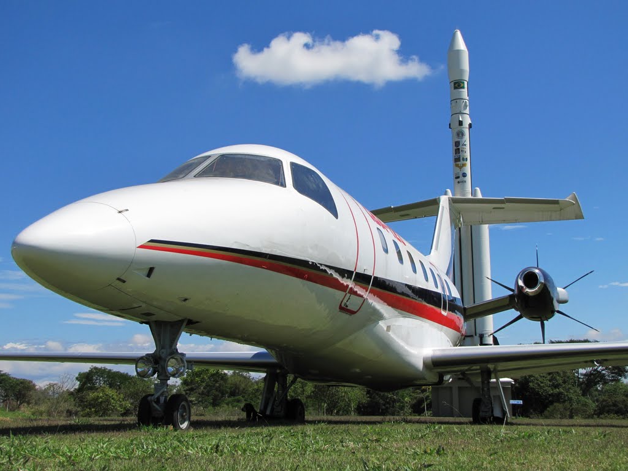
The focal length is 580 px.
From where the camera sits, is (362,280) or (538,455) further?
(362,280)

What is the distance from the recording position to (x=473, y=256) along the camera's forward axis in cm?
3397

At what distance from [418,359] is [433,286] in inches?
69.9

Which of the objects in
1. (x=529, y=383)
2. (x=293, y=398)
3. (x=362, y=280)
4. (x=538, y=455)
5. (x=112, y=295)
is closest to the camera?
(x=538, y=455)

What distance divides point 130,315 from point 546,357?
26.6 feet

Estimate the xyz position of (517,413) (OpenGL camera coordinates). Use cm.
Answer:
(1175, -1026, -3341)

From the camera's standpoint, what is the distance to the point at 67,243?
5.00 meters

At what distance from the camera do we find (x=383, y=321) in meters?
9.26

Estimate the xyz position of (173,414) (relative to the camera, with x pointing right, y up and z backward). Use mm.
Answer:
(-1469, -1867, -6058)

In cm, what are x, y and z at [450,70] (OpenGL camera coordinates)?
(893, 1082, -3800)

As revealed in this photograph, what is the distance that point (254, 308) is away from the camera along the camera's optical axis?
6.61m

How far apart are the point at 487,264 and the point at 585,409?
10.1 m

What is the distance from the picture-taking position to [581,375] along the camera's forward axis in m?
51.2

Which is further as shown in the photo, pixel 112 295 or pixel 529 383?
pixel 529 383

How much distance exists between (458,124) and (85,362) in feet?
95.8

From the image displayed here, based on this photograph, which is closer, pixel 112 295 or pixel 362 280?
pixel 112 295

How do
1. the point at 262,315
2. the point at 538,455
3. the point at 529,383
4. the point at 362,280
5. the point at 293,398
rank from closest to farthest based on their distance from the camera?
the point at 538,455
the point at 262,315
the point at 362,280
the point at 293,398
the point at 529,383

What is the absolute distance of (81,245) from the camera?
503 cm

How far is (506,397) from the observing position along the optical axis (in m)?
24.9

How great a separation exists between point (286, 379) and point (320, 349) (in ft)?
8.82

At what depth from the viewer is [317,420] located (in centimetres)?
1091

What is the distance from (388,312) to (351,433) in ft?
10.6

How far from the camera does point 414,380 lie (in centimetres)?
1133
